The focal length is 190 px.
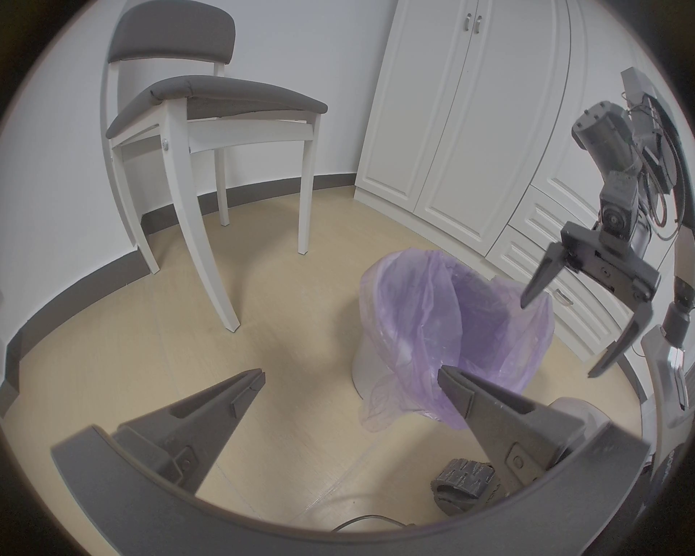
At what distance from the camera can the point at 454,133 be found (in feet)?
1.89

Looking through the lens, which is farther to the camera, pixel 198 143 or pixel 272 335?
pixel 272 335

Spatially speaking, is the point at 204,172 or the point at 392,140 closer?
the point at 204,172

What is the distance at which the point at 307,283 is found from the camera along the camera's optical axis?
0.53 m

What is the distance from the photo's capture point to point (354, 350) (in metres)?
0.41

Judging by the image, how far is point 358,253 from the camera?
68.3 cm

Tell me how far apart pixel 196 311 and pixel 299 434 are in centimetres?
36.9

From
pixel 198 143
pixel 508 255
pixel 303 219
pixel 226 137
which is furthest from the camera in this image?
pixel 508 255

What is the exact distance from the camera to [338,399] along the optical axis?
32.4cm

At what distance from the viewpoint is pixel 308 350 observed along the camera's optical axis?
0.39 m

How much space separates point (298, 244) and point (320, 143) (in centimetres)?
72.5

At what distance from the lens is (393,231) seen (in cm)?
87.5

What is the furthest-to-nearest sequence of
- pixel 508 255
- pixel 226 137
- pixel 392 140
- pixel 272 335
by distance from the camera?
pixel 392 140 > pixel 508 255 > pixel 272 335 > pixel 226 137

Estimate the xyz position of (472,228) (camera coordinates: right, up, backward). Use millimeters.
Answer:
(547, 219, -705)

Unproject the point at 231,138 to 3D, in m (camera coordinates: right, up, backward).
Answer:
(-0.159, 0.192, -0.194)

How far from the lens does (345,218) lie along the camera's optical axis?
0.88m

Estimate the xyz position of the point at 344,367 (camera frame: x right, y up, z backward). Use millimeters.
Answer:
(-5, -187, -374)

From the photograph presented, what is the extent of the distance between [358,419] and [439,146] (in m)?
0.97

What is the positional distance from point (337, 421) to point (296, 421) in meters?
0.07

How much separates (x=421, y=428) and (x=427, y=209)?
845 mm

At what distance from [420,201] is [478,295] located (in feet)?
2.25

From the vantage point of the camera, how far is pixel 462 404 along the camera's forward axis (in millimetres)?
65
